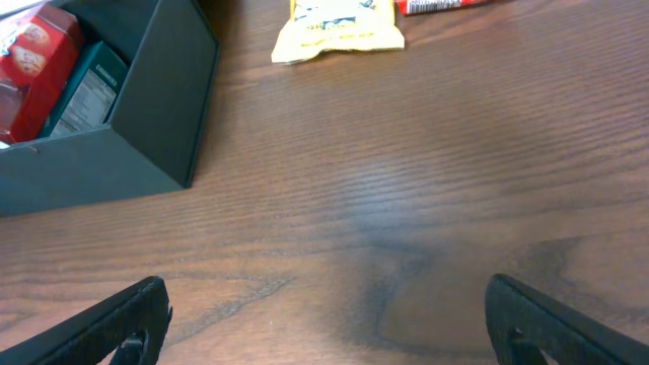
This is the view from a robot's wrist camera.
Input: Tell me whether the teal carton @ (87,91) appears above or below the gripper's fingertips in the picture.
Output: Above.
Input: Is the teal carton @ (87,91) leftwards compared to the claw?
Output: Yes.
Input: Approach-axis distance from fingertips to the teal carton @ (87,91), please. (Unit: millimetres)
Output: About 237 mm.
